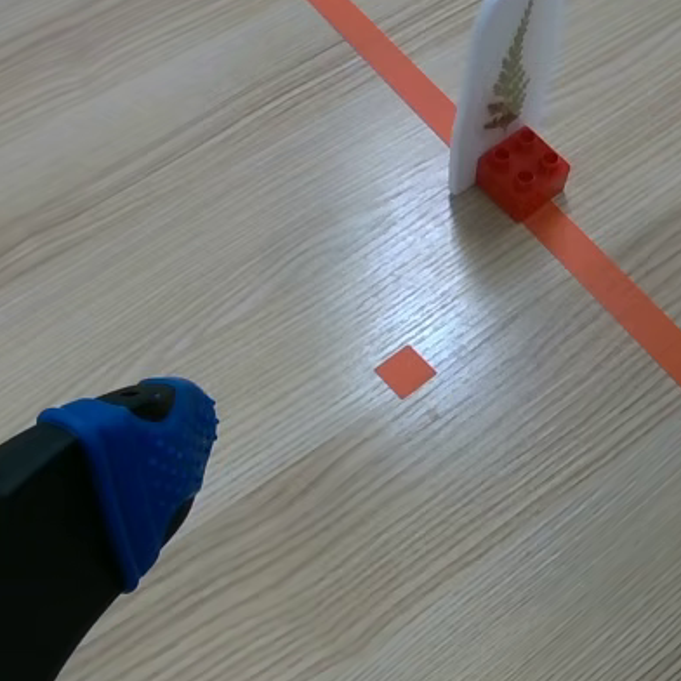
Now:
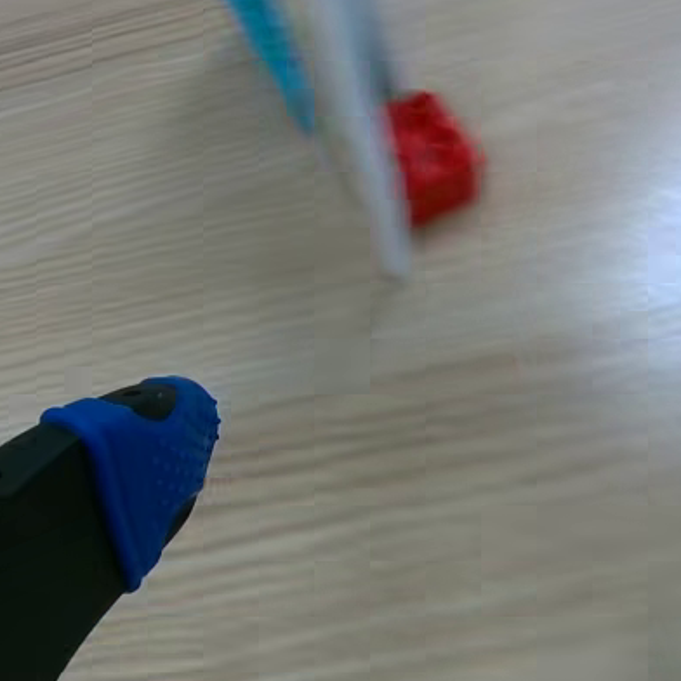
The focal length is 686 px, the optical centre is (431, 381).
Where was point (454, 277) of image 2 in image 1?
hidden
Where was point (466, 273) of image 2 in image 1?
hidden
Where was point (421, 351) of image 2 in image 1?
hidden
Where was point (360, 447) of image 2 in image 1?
out of view
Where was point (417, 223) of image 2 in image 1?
out of view
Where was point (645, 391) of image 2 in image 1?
[169, 620]
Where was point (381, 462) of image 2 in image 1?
out of view
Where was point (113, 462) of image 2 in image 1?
on the gripper
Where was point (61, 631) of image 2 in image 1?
on the gripper
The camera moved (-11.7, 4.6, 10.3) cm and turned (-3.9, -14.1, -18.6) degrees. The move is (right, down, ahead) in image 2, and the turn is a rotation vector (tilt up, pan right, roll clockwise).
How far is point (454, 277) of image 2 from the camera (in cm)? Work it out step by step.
In image 1: hidden, so can't triangulate
Depth ≈ 21.4 cm
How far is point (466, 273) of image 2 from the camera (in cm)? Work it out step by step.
In image 1: hidden, so can't triangulate
Depth ≈ 21.4 cm
